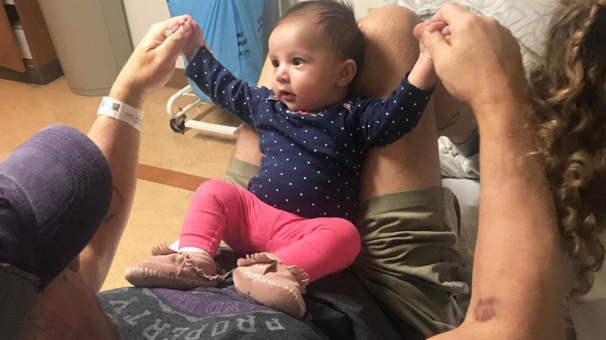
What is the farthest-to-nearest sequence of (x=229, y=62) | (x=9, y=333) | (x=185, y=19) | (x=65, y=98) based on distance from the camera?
(x=65, y=98), (x=229, y=62), (x=185, y=19), (x=9, y=333)

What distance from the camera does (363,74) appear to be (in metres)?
1.01

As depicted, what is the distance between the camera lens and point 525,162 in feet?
2.06

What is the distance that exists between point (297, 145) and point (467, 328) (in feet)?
1.67

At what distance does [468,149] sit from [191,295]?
76 cm

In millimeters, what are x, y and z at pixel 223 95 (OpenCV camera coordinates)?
(-187, -174, 1105)

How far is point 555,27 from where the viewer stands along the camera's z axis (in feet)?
2.43

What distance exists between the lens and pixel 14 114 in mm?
2596

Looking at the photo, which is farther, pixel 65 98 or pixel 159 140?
pixel 65 98

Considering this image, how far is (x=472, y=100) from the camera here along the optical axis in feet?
2.17

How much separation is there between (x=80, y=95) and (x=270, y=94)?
6.87 ft

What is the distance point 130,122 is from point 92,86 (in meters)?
1.99

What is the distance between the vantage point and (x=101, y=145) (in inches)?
36.0

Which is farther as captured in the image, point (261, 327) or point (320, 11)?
point (320, 11)

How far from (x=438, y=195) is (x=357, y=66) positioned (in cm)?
32

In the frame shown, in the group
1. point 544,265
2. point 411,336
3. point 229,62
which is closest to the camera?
point 544,265

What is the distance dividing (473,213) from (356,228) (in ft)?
1.11

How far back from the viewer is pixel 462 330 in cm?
61

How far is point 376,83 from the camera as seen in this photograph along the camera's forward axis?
0.98m

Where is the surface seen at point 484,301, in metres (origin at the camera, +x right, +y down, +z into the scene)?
(0.23, 0.17, 0.60)

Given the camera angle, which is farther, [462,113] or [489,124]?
[462,113]

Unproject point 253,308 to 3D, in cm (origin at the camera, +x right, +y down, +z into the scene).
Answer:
(-7, 21, 71)

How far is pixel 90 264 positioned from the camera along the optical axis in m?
0.83
